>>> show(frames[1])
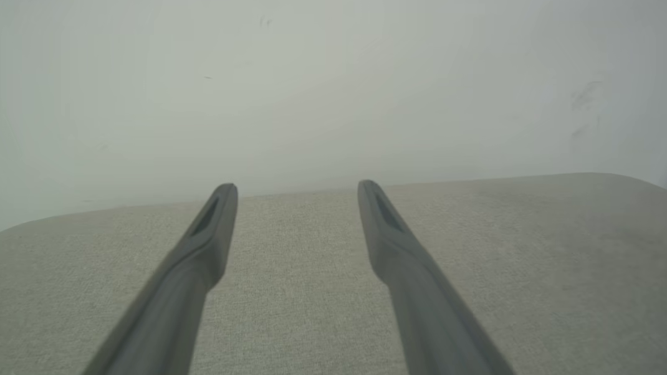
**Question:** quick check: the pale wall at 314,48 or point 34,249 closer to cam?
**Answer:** Point 34,249

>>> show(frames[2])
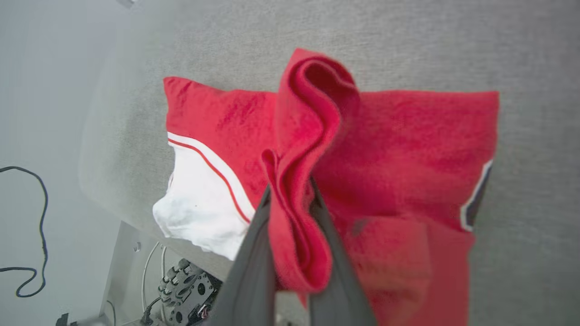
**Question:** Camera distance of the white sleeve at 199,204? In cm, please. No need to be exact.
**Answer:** 22 centimeters

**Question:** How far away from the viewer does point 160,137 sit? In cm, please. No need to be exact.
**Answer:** 30 centimeters

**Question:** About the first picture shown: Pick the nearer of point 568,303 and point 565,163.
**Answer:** Point 568,303

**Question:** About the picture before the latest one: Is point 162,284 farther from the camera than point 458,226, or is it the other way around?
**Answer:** Point 458,226

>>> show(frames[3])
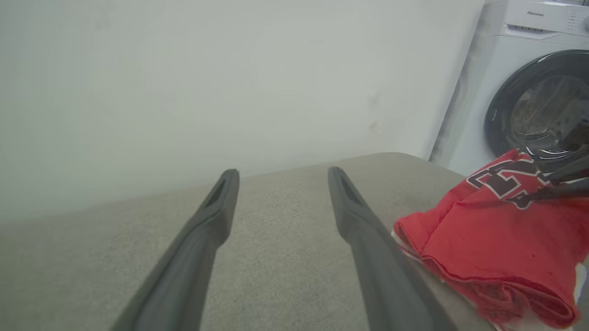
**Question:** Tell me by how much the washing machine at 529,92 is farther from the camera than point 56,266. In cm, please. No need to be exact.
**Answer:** 65 centimeters

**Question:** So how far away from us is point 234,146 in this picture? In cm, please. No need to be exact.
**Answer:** 58 centimeters

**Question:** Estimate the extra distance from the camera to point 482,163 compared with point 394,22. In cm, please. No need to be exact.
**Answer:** 31 centimeters

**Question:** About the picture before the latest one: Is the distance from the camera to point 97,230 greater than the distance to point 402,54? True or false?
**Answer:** True

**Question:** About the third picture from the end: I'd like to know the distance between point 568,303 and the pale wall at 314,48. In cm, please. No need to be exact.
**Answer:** 50 centimeters

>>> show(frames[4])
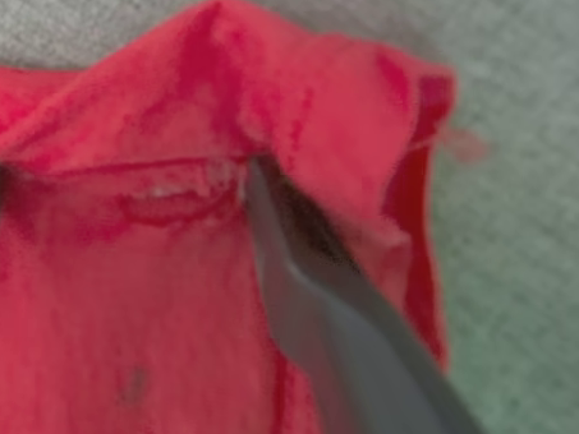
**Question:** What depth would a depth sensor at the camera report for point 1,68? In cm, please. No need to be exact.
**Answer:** 8 centimeters

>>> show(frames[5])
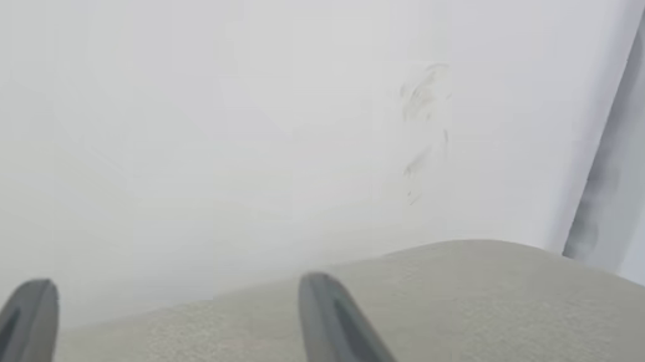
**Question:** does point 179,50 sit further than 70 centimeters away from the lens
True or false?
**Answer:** False

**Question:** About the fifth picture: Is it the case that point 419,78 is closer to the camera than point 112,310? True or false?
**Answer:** False

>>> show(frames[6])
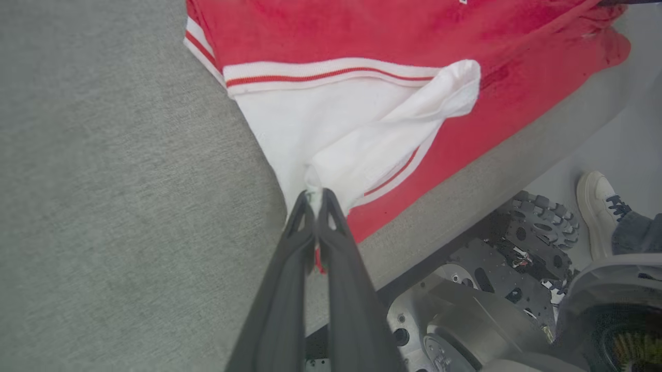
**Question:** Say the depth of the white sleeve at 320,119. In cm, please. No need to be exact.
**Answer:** 18 centimeters

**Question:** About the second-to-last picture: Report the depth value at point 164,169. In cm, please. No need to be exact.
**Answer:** 56 centimeters

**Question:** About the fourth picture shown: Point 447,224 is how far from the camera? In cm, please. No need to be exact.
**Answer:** 10 centimeters

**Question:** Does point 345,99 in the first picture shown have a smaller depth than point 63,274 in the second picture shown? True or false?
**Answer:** True

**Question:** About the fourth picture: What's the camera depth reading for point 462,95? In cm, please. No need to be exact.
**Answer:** 10 centimeters

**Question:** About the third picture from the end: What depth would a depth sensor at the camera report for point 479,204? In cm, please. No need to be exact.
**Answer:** 10 centimeters

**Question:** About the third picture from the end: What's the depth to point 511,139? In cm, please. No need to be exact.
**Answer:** 10 centimeters

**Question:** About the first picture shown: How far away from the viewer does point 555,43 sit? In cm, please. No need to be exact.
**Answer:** 65 centimeters

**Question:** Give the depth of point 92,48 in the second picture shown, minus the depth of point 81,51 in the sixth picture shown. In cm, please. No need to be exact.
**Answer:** 58 centimeters

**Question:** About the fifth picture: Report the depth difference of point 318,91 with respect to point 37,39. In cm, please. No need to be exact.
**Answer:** 22 centimeters

